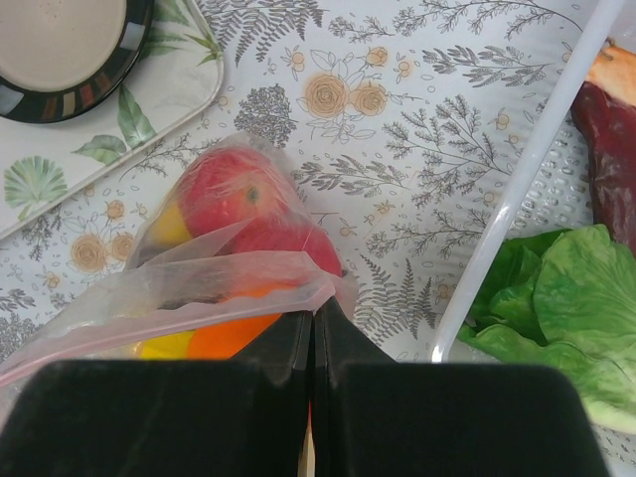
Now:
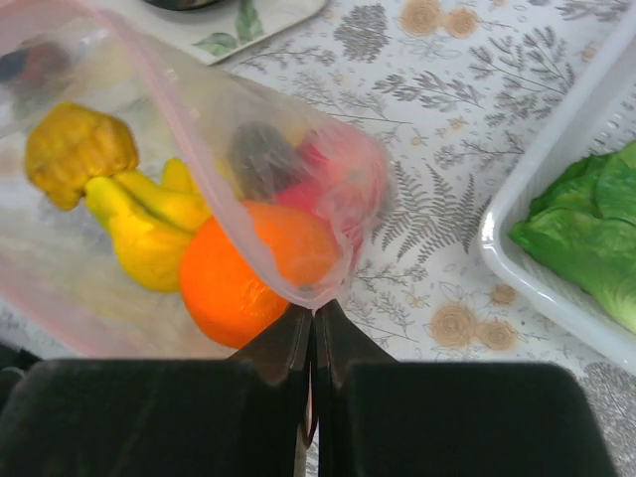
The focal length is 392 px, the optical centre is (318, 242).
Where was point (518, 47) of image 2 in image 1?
[432, 120]
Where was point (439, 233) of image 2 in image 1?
[386, 323]
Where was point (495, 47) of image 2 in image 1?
[409, 121]
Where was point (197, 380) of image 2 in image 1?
on the gripper
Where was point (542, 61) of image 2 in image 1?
[458, 132]
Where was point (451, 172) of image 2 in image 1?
[387, 259]
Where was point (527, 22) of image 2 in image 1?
[436, 92]
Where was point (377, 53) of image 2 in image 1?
[285, 140]
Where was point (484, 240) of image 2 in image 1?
hidden
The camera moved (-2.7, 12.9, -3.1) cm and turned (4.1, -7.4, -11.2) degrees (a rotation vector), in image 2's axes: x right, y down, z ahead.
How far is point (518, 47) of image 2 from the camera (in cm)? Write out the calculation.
Match in image 1: (432, 120)
Lens distortion: small
With the camera's turn undone = (432, 120) rotated by (-4.1, 7.4, 11.2) degrees = (506, 175)
Parallax in y = 175 − 47 = 128 px
Pixels from centre = 175 − 242 = -67 px
Depth = (focal length × move down − pixels from centre × move ahead) / parallax = (392 × 12.9 − (-67) × (-3.1)) / 128 = (5056.8 − 207.7) / 128 = 4849.1 / 128 = 37.9 cm
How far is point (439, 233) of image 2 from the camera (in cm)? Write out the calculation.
Match in image 1: (386, 323)
Lens distortion: small
With the camera's turn undone = (386, 323) rotated by (-4.1, 7.4, 11.2) degrees = (420, 373)
Parallax in y = 373 − 233 = 140 px
Pixels from centre = 373 − 242 = 131 px
Depth = (focal length × move down − pixels from centre × move ahead) / parallax = (392 × 12.9 − 131 × (-3.1)) / 140 = (5056.8 − (-406.1)) / 140 = 5462.9 / 140 = 39.0 cm
